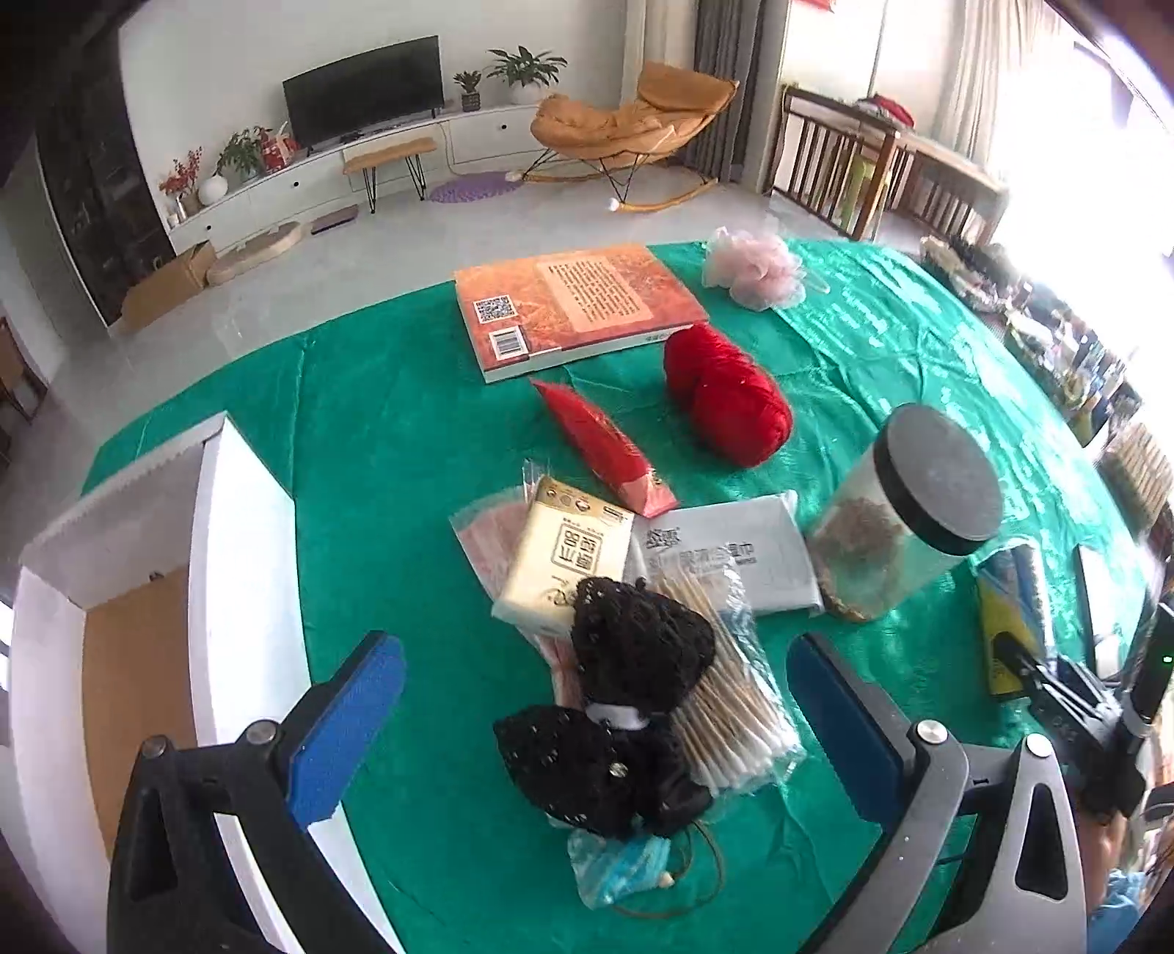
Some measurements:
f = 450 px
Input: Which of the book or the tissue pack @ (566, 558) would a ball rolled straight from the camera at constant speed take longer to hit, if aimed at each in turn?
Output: the book
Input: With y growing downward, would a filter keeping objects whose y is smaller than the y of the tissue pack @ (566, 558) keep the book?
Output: yes
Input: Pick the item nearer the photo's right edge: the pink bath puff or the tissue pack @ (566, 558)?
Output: the pink bath puff
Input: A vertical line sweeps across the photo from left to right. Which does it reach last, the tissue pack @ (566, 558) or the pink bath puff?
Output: the pink bath puff
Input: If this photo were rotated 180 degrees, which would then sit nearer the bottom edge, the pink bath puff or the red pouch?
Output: the pink bath puff
